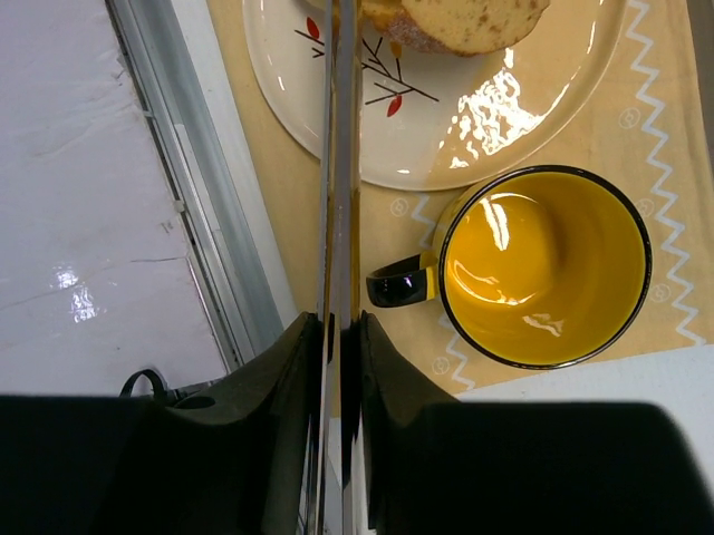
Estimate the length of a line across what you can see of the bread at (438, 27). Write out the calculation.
Real size: about 7.0 cm
Edge pixels: (375, 27), (533, 27)
Size in pixels = 533 - 375 = 158 px
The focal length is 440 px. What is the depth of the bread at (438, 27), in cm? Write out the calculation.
Depth = focal length * real size / size in pixels = 440 * 7.0 / 158 = 19.5 cm
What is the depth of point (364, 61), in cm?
25.0
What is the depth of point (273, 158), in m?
0.273
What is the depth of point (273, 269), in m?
0.293
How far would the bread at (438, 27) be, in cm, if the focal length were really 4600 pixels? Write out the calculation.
Depth = focal length * real size / size in pixels = 4600 * 7.0 / 158 = 203.8 cm
